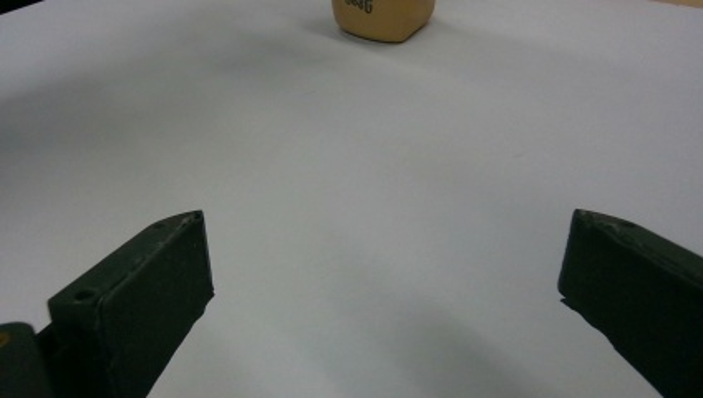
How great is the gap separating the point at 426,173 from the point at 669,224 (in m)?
0.107

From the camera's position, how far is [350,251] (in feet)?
0.543

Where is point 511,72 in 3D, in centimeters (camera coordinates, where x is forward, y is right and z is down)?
(24.3, 10.9, -8.6)

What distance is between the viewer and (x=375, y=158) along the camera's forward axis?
0.203 metres

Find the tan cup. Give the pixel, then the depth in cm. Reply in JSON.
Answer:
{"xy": [382, 19], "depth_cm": 27.2}

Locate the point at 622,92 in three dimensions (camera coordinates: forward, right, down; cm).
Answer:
(21.6, 16.4, -6.4)

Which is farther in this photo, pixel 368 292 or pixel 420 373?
pixel 368 292

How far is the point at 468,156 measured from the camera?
7.71 inches

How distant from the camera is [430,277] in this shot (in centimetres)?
15.2

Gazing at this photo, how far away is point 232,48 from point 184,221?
0.916 feet

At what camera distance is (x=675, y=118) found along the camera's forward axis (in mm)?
196

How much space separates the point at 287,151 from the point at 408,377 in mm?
140

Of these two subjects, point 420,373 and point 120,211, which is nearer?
point 420,373

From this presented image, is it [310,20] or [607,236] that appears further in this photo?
[310,20]

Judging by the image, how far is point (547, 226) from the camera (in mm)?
161

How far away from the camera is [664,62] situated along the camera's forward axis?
0.755 feet

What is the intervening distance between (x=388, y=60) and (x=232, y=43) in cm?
14.8

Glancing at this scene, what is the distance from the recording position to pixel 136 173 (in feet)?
0.723
